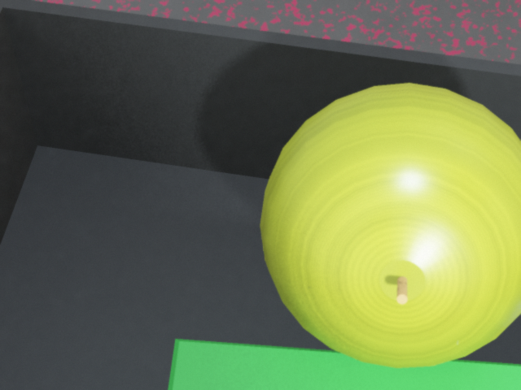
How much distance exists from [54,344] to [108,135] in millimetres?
81

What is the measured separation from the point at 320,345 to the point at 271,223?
9.6 centimetres

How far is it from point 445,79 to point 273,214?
0.096 metres

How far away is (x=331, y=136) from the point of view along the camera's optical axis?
0.968ft

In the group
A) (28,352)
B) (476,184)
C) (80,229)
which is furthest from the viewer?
(80,229)

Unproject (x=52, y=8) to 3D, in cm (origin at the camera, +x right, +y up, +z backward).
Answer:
(-6.7, 6.0, -38.0)

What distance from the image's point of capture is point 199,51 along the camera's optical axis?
380mm

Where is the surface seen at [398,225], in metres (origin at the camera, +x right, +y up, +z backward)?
(0.033, -0.007, -0.282)

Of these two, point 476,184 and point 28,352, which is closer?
point 476,184

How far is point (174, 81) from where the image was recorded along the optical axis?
1.294ft

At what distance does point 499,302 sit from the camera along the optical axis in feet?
0.958

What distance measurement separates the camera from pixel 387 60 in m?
0.367

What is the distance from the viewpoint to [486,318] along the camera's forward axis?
293 millimetres

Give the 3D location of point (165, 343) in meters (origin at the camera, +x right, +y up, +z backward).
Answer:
(-0.031, -0.049, -0.390)

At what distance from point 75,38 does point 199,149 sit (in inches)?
2.50

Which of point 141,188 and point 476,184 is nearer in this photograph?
point 476,184

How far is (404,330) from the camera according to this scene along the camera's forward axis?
11.47 inches

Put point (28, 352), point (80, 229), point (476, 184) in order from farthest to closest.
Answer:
1. point (80, 229)
2. point (28, 352)
3. point (476, 184)

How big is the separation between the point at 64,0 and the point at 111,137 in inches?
47.77

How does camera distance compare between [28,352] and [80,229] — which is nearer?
[28,352]

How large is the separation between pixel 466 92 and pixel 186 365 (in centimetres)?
12.8

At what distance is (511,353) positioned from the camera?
38.7cm

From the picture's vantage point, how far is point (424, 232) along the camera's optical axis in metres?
0.281
